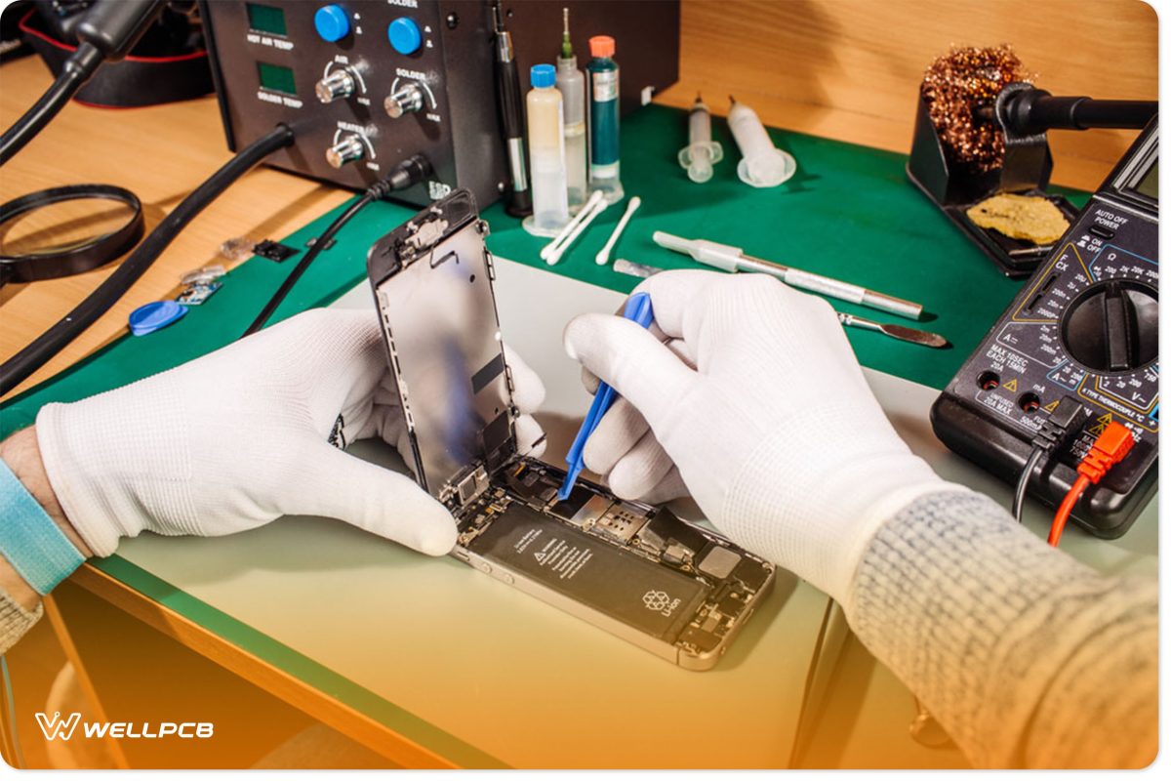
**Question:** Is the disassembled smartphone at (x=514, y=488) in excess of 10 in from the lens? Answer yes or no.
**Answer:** yes

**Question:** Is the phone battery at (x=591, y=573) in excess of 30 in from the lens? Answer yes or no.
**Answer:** no

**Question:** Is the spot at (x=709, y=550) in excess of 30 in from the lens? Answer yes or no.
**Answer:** no

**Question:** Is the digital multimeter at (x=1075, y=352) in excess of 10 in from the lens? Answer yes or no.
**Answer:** yes

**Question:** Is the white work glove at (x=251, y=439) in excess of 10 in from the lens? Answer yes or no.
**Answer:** yes

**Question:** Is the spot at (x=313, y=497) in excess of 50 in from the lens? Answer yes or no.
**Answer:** no

